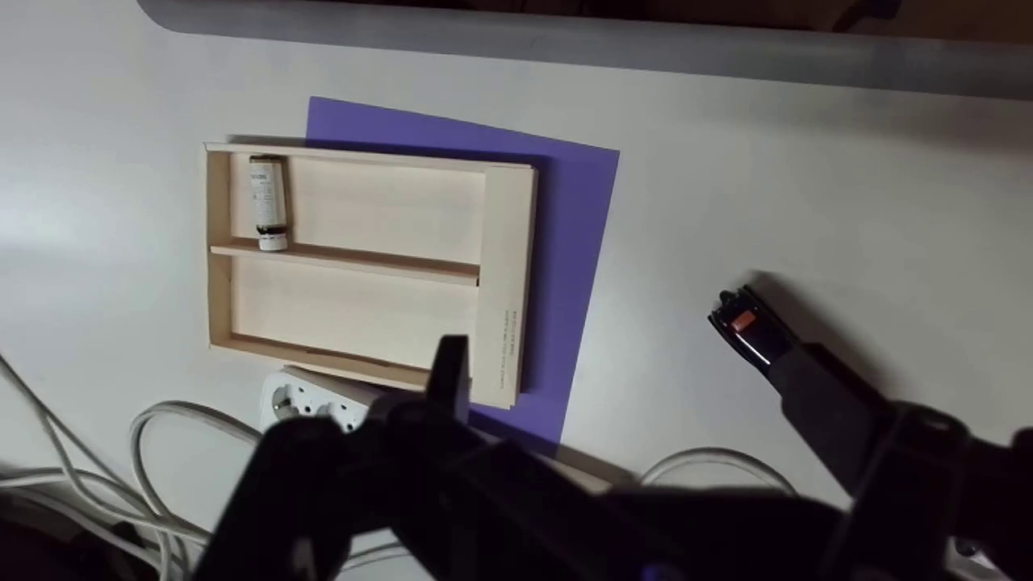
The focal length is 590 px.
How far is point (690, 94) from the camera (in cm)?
40.8
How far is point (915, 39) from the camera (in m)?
0.369
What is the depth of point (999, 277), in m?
0.383
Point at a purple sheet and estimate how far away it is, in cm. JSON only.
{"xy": [578, 265], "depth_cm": 45.0}
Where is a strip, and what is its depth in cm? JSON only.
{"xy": [311, 401], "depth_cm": 51.0}
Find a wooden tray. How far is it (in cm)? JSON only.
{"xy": [508, 242], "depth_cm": 43.5}
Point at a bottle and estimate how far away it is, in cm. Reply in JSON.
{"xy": [268, 198], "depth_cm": 48.5}
